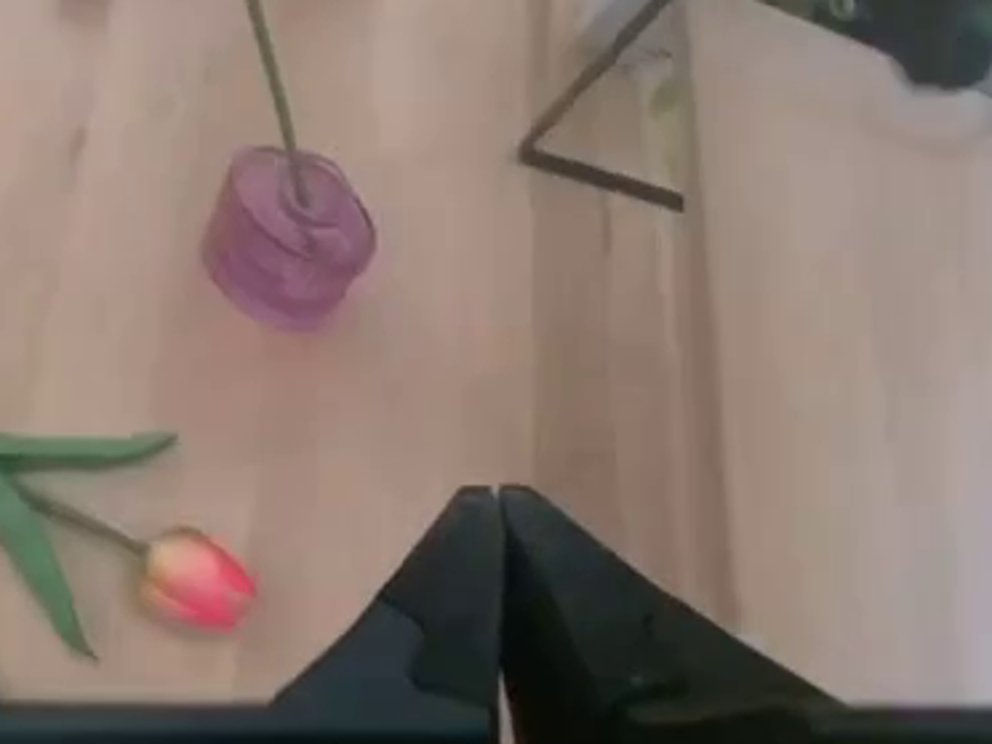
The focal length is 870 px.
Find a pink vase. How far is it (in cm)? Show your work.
Position in the image: (286, 246)
Edges: (215, 212), (366, 265)
Apparent size = sqrt((366 - 215)^2 + (265 - 212)^2) = 160 px
Physical size: about 6.8 cm
Distance = focal length * physical size / apparent size = 870 * 6.8 / 160 = 37.0 cm
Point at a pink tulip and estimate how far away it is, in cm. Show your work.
Position in the image: (198, 588)
Edges: (148, 556), (246, 605)
Apparent size = sqrt((246 - 148)^2 + (605 - 556)^2) = 110 px
Physical size: about 4.1 cm
Distance = focal length * physical size / apparent size = 870 * 4.1 / 110 = 32.4 cm
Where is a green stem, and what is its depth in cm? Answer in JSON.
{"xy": [276, 70], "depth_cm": 44.1}
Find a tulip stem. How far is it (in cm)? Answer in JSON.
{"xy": [68, 513], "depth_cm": 34.1}
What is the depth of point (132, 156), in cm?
40.3
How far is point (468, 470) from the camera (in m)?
0.416
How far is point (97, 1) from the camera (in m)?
0.421
